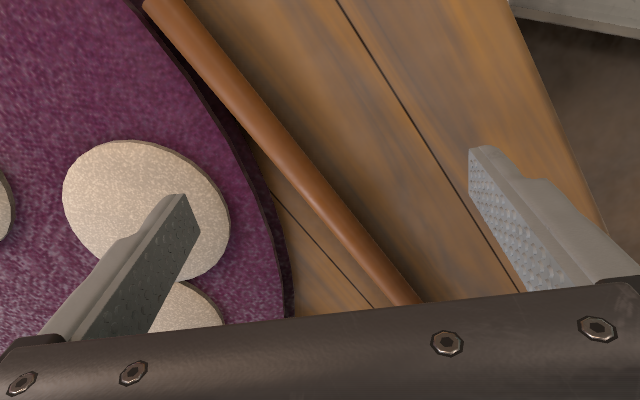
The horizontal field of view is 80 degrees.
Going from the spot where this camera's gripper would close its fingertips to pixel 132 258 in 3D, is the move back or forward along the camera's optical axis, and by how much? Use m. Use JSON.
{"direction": "back", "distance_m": 0.034}

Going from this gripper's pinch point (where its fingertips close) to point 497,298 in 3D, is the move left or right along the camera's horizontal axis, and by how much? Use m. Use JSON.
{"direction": "right", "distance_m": 0.027}

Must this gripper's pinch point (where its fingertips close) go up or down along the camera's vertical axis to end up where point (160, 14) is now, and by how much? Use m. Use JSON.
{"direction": "up", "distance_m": 0.124}

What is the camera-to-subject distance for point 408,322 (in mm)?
61

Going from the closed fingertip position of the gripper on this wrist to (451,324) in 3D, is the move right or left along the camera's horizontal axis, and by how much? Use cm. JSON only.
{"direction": "right", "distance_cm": 1.9}

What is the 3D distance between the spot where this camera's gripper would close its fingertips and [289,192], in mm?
205

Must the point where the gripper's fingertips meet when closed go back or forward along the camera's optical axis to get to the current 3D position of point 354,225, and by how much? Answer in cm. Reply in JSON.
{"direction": "forward", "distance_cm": 19.3}

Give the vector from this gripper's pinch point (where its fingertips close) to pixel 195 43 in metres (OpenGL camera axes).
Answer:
(-0.090, 0.108, -0.117)

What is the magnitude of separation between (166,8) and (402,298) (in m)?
0.319

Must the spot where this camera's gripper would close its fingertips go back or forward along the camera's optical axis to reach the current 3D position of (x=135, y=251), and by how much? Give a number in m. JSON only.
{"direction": "back", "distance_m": 0.031}

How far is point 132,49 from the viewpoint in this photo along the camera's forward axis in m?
0.279

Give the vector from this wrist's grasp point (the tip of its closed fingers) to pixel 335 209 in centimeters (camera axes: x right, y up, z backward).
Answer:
(1.2, -1.1, -18.2)

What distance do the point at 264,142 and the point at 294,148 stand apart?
2.5 centimetres

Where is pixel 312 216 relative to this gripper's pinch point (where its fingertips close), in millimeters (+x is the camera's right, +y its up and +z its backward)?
(-9, -19, -215)

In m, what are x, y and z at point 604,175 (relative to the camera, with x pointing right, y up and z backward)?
(0.851, 0.073, -1.142)

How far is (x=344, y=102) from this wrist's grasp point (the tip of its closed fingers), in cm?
17.7

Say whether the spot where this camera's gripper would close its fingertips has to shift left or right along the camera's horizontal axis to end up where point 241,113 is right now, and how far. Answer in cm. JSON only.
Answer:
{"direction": "left", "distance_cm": 6.2}

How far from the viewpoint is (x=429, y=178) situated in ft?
1.122

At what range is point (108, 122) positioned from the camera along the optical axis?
0.308 m
